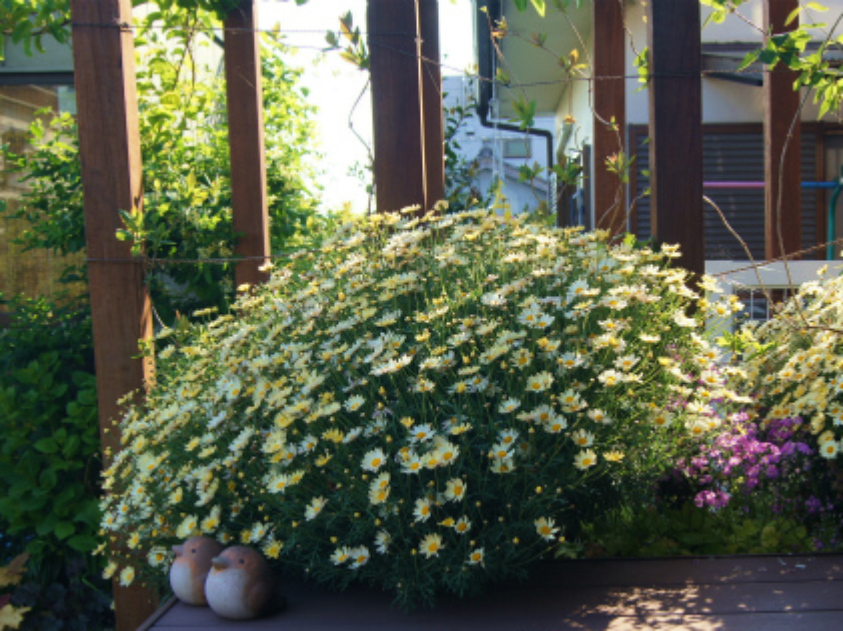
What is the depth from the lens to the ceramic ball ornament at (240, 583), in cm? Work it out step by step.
Opposite edges: (240, 545), (240, 620)
Real span across the line of sight ≈ 17.6 cm
Span in pixels = 620 − 545 = 75 px
Focal length ≈ 1060 px
Distance from the camera = focal length × real span / span in pixels = 1060 × 17.6 / 75 = 248.7 cm
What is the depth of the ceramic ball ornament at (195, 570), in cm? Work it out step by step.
Opposite edges: (195, 535), (195, 605)
Real span across the line of sight ≈ 17.5 cm
Span in pixels = 605 − 535 = 70 px
Distance from the camera = focal length × real span / span in pixels = 1060 × 17.5 / 70 = 265.0 cm
